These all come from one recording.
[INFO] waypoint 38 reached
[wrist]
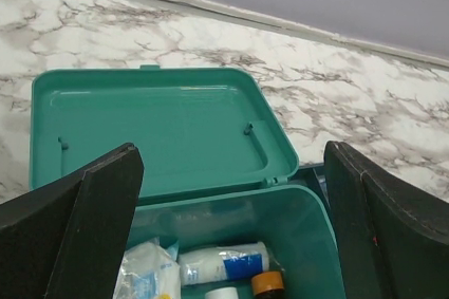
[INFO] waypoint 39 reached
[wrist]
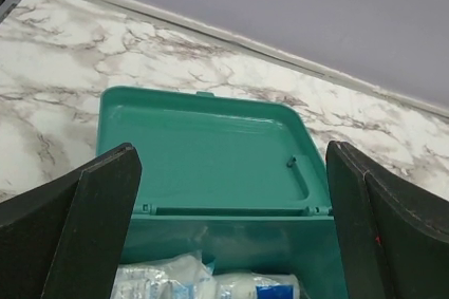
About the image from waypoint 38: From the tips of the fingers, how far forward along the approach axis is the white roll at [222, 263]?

Around 0.045 meters forward.

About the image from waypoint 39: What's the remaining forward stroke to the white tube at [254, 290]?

Close to 0.028 meters.

